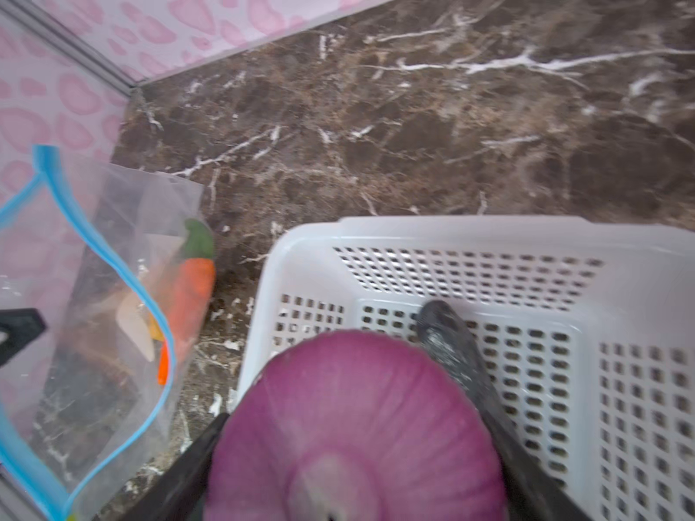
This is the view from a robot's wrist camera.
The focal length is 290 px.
Operator: Where along the depth axis is the spot at pixel (581, 359), counting from the camera, in inches?
Robot: 8.4
Operator: camera to the spot at pixel (456, 153) distance pls
Measure in inches.
Robot: 11.6
Operator: Quick one: depth of the spot at pixel (294, 142), in inches?
Robot: 15.4
Operator: Range to the spot at pixel (392, 166), in inches?
Robot: 12.7
Operator: What's the z-distance of the spot at pixel (226, 145) from the camera, in inches?
Robot: 17.7
Operator: what depth is the spot at pixel (639, 453) at
Measure in inches.
Robot: 6.5
